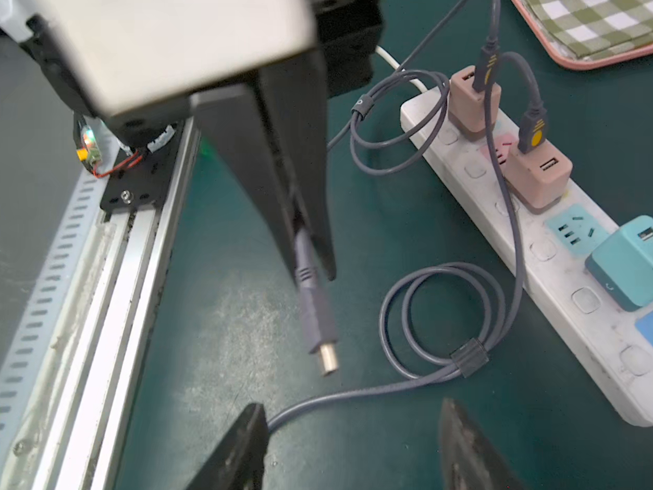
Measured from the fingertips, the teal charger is 22 centimeters away.
